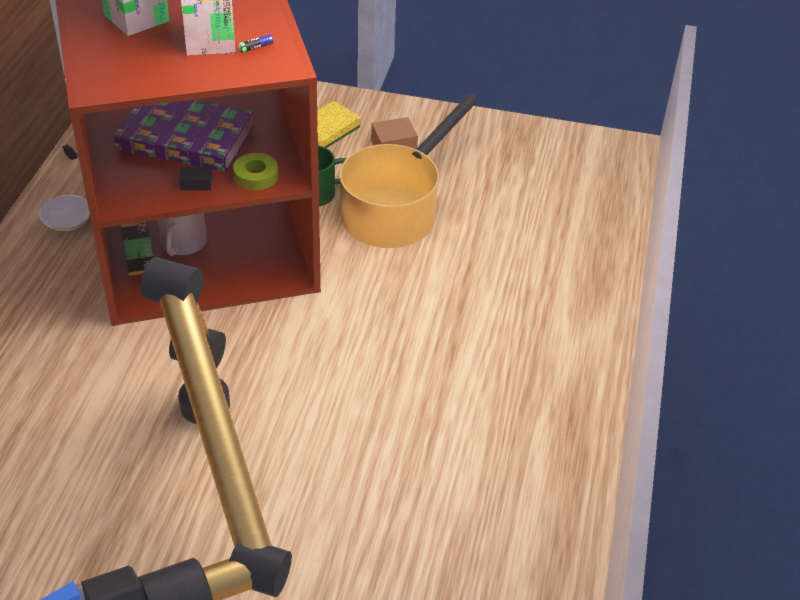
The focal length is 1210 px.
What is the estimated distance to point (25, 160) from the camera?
246.6cm

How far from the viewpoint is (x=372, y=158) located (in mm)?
2133

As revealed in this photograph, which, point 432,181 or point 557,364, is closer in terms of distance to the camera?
point 557,364

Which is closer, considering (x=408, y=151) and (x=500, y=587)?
(x=500, y=587)

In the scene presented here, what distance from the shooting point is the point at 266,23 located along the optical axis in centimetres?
178.8

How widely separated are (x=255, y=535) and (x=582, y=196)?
1008mm

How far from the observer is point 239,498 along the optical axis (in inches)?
57.59

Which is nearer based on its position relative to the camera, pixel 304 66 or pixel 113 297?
pixel 304 66

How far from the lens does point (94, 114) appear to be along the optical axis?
1.956 m

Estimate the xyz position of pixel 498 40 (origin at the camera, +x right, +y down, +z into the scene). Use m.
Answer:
(0.322, -0.849, 3.950)

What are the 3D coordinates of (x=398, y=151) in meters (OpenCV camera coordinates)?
(-0.003, -0.262, 2.127)

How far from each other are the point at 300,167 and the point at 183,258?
0.941 feet

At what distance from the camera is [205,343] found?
153.3 cm

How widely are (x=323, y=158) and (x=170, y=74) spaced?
1.656ft

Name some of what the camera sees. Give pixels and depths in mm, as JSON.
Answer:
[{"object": "block", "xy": [195, 178], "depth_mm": 1816}, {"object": "book", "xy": [186, 133], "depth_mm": 1884}]

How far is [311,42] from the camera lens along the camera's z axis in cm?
390.6

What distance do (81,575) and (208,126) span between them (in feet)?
2.349

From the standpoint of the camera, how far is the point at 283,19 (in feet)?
5.898
